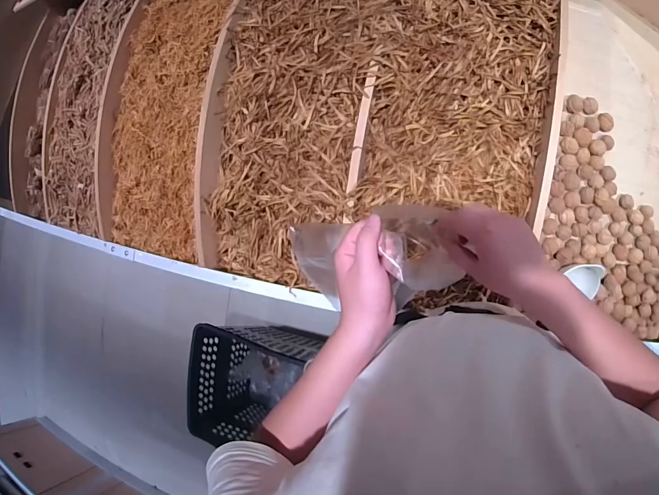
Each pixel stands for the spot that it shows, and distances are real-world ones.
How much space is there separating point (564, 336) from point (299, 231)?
40.4 centimetres

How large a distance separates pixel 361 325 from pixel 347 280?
5.0cm

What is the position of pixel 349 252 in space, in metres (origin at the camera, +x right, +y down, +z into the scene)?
(0.021, 0.005, 0.426)

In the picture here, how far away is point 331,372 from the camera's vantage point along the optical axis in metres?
0.419

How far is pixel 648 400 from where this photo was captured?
29.9cm

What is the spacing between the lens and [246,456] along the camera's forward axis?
36.2 centimetres

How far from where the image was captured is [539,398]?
274mm

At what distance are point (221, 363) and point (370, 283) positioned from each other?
3.400ft

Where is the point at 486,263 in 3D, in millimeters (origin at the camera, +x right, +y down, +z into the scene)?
(167, 17, 394)

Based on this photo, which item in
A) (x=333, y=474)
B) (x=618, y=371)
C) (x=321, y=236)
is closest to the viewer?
(x=333, y=474)

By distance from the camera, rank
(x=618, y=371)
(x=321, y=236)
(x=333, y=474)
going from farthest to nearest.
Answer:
(x=321, y=236) → (x=618, y=371) → (x=333, y=474)

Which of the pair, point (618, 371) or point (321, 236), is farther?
point (321, 236)

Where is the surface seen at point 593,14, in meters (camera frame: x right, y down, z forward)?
(0.469, -0.462, 0.524)

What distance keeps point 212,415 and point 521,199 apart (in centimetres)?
114.0

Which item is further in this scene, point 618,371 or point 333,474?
point 618,371

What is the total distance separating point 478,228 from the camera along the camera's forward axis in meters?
0.397

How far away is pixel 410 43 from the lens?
1.790 ft

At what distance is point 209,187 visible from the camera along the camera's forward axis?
2.376ft

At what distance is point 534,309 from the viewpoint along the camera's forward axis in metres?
0.376

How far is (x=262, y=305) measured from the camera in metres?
1.574

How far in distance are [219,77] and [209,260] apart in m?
0.348

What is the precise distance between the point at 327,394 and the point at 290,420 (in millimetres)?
58

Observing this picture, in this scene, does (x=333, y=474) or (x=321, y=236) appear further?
(x=321, y=236)
